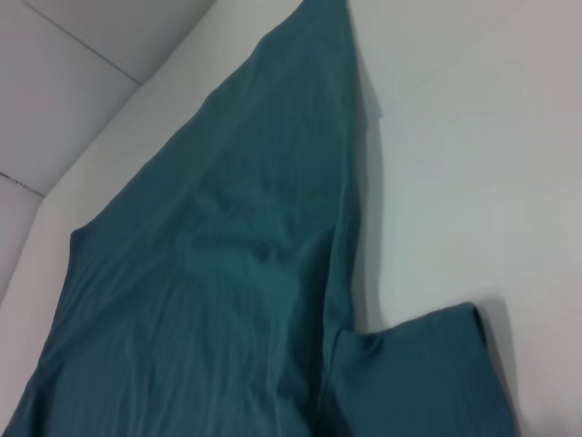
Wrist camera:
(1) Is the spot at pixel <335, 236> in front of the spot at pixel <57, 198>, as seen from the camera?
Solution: yes
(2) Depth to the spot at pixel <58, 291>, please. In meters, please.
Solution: 0.78 m
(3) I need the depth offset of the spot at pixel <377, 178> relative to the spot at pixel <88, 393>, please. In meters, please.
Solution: -0.17 m
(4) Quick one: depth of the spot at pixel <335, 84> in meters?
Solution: 0.45 m
